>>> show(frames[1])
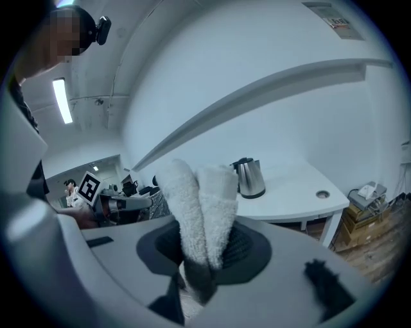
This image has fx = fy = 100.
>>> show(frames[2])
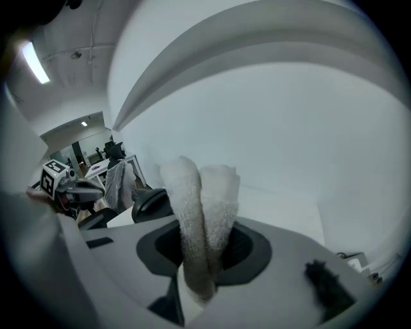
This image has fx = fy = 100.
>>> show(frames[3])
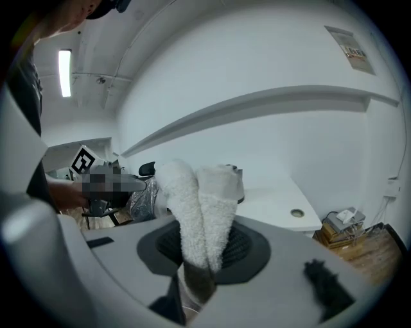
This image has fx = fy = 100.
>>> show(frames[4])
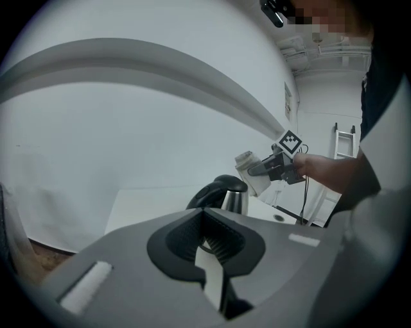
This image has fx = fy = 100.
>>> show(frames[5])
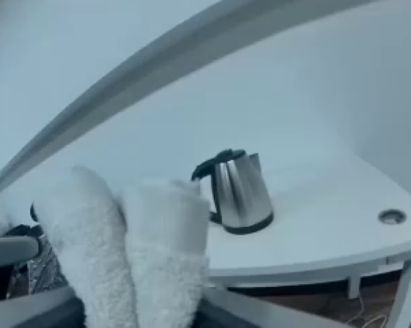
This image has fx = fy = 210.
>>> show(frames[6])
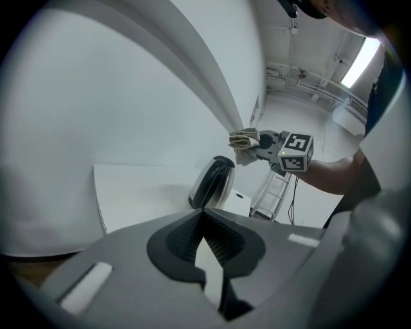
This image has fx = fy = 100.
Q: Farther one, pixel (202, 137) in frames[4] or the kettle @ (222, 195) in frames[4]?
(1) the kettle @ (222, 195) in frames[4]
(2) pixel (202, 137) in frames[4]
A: 2
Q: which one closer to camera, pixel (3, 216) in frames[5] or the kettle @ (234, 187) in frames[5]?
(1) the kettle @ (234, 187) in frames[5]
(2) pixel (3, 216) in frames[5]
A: 1
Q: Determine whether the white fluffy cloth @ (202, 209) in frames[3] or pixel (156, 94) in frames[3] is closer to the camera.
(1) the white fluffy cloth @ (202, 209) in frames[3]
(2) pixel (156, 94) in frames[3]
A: 1
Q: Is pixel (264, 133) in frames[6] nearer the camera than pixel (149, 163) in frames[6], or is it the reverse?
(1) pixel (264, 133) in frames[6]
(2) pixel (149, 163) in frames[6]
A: 1
